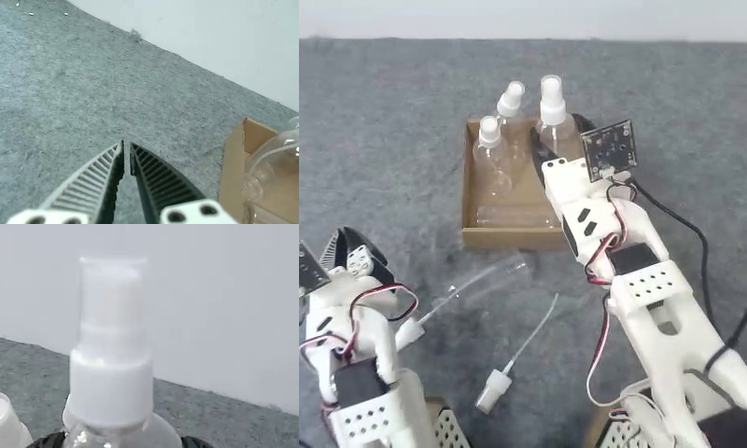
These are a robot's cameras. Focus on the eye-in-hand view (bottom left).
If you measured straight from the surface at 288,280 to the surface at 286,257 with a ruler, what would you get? Roughly 2.0 centimeters.
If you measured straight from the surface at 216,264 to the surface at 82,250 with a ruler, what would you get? Roughly 14.3 centimeters.
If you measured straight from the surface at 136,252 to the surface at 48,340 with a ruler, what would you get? Roughly 17.2 centimeters.
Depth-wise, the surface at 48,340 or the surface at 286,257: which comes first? The surface at 286,257.
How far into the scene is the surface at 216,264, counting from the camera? Roughly 35.5 centimeters.
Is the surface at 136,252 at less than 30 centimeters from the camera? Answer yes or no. No.
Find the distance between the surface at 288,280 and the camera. Roughly 33.6 centimeters.
